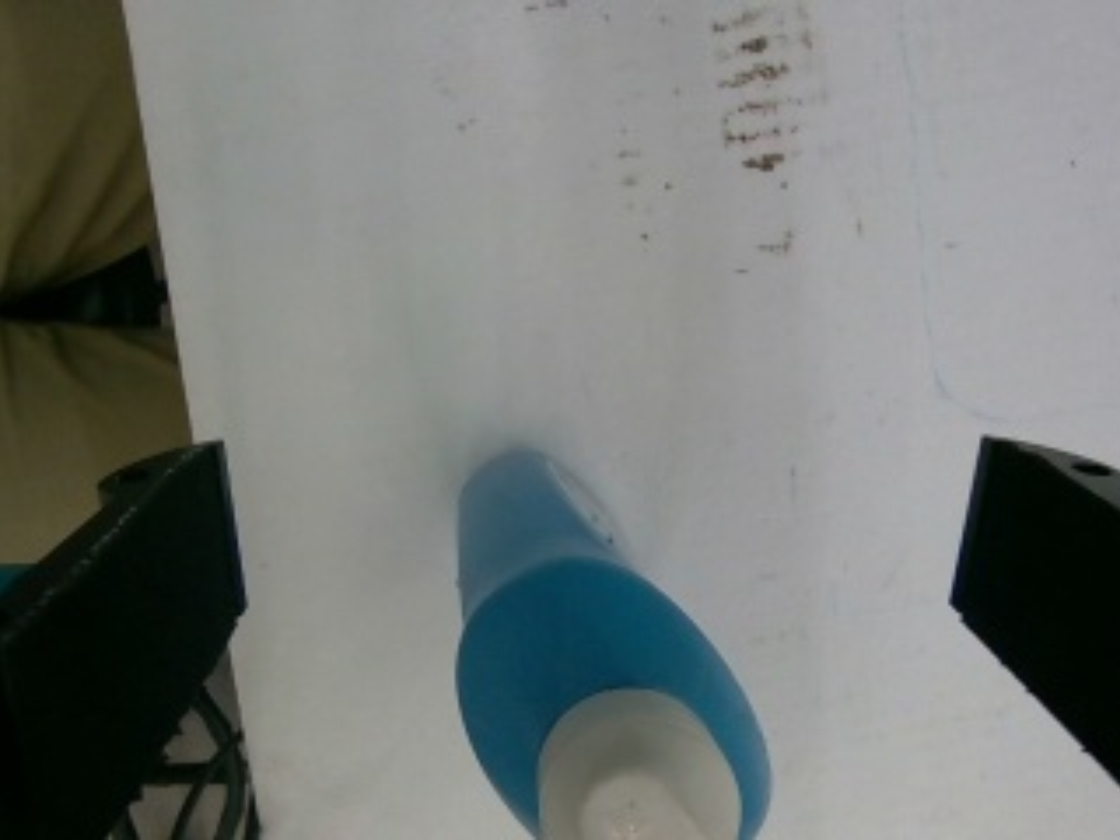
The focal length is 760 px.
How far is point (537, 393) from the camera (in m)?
0.30
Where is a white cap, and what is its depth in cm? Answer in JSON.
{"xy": [635, 768], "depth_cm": 11.2}
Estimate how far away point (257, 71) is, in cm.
29.0
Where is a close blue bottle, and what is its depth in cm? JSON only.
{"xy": [610, 722], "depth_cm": 12.2}
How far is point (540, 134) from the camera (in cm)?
29.7
